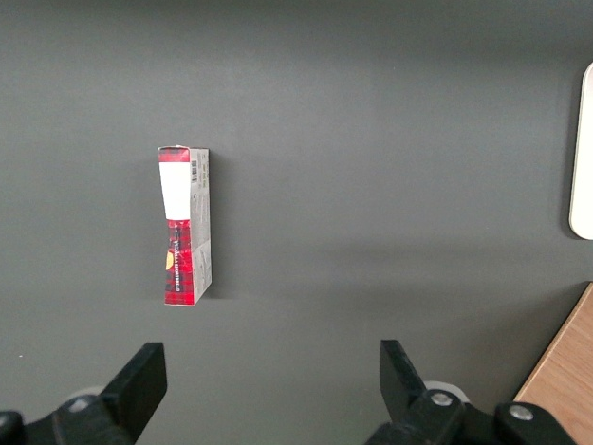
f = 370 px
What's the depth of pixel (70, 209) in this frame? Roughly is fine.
Roughly 54 centimetres.
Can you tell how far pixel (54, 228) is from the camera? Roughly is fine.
Roughly 54 centimetres.
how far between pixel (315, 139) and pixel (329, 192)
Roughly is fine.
Roughly 8 centimetres.
